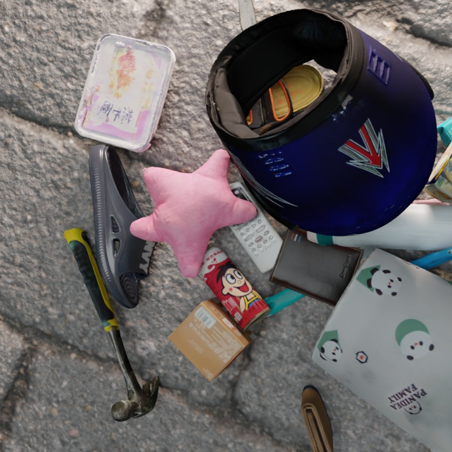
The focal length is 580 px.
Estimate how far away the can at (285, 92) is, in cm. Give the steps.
Edge pixels: (252, 127), (319, 70)
Real span ≈ 13.7 cm
Apparent span = √((319 − 252)² + (127 − 70)²) = 88 px
Distance = focal length × real span ÷ apparent span = 580 × 13.7 ÷ 88 = 90.3 cm
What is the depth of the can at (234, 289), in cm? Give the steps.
Edge pixels: (205, 253), (259, 320)
Real span ≈ 13.5 cm
Apparent span = √((259 − 205)² + (320 − 253)²) = 86 px
Distance = focal length × real span ÷ apparent span = 580 × 13.5 ÷ 86 = 91.0 cm
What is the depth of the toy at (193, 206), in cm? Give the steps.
Edge pixels: (227, 151), (141, 238)
Real span ≈ 18.8 cm
Apparent span = √((227 − 141)² + (238 − 151)²) = 122 px
Distance = focal length × real span ÷ apparent span = 580 × 18.8 ÷ 122 = 89.4 cm
